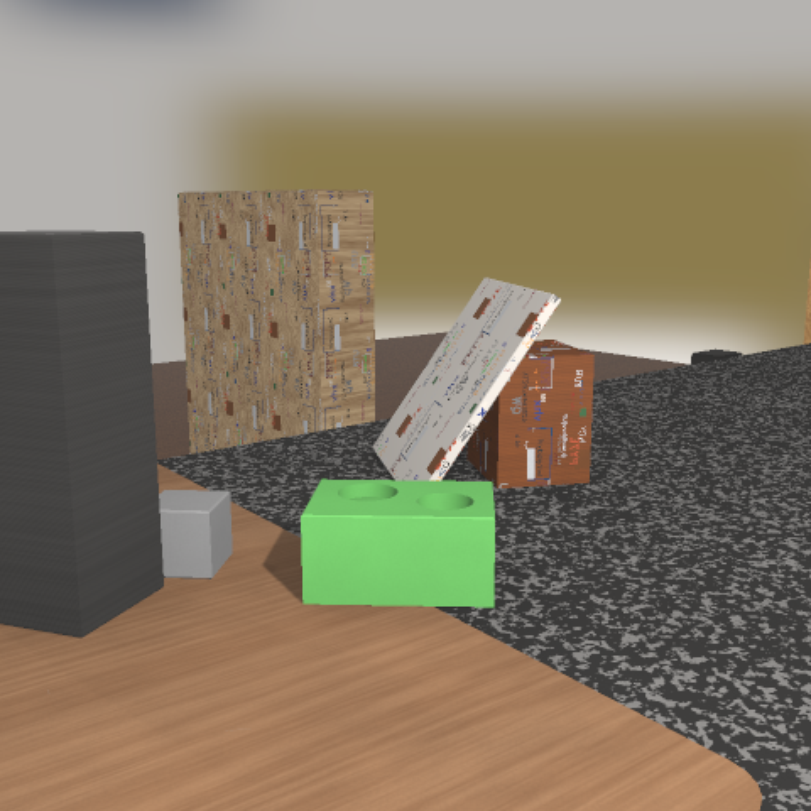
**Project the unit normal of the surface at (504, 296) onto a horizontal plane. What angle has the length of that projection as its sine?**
approx. 56°

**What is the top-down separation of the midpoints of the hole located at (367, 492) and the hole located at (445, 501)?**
approx. 2.9cm

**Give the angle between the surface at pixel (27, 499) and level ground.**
approx. 90°

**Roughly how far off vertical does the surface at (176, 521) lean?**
approx. 1°

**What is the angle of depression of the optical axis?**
approx. 12°

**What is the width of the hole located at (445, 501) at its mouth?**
approx. 1.9cm

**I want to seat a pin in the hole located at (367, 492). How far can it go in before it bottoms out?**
approx. 0.5cm

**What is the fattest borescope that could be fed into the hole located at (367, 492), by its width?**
approx. 2.1cm

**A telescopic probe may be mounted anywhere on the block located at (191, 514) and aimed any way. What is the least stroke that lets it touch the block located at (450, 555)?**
approx. 3.4cm

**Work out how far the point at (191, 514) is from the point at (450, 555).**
approx. 9.2cm

